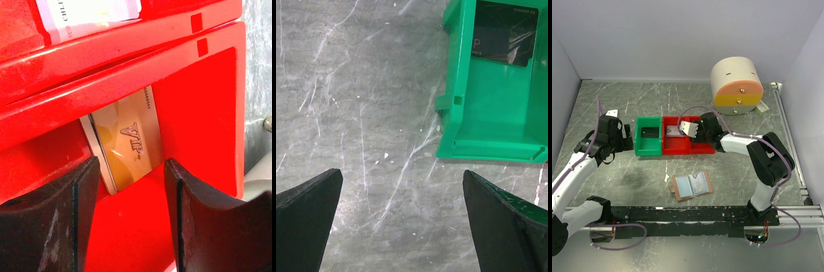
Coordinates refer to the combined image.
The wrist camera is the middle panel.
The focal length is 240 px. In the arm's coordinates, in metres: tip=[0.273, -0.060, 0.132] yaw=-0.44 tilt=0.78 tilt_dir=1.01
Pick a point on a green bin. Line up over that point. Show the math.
Green bin: at (490, 114)
Spot straight below the gripper: (402, 152)
Offset right in the picture ≈ 0.103 m
Offset up in the picture ≈ 0.043 m
Picture right, in the arm's axes = (cos(yaw), sin(yaw)) = (cos(-0.44), sin(-0.44)) = (0.905, -0.426)
Picture up, in the arm's axes = (-sin(yaw), cos(yaw)) = (0.426, 0.905)
Move = offset right * picture right + offset up * picture up = 0.103 * (0.905, -0.426) + 0.043 * (0.426, 0.905) = (0.112, -0.005) m
Target = tip + move = (0.273, -0.060) + (0.112, -0.005) = (0.385, -0.065) m
Distance to move = sqrt(0.112^2 + (-0.005)^2) = 0.112 m
Lined up before moving (within 0.02 m)? 0.112 >= 0.02, so no
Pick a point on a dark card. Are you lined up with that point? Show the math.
Dark card: at (503, 33)
Spot straight below the gripper: (402, 152)
Offset right in the picture ≈ 0.112 m
Offset up in the picture ≈ 0.131 m
Picture right, in the arm's axes = (cos(yaw), sin(yaw)) = (cos(-0.44), sin(-0.44)) = (0.905, -0.426)
Picture up, in the arm's axes = (-sin(yaw), cos(yaw)) = (0.426, 0.905)
Move = offset right * picture right + offset up * picture up = 0.112 * (0.905, -0.426) + 0.131 * (0.426, 0.905) = (0.157, 0.071) m
Target = tip + move = (0.273, -0.060) + (0.157, 0.071) = (0.430, 0.011) m
Distance to move = sqrt(0.157^2 + 0.071^2) = 0.172 m
Lined up (within 0.02 m)? 0.172 >= 0.02, so no
